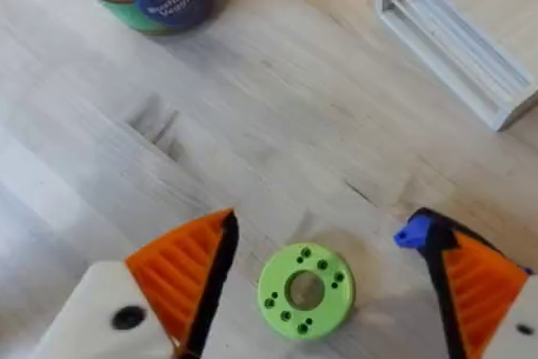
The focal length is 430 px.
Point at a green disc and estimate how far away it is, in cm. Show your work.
Location: (305, 292)
Endpoints: (258, 291), (353, 291)
Size in the image = 353 − 258 = 95 px
True size ≈ 8.9 cm
Depth = focal length × true size / size in the image = 430 × 8.9 / 95 = 40.3 cm
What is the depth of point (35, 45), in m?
0.510
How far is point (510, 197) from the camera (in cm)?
41.0
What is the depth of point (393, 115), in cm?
44.0
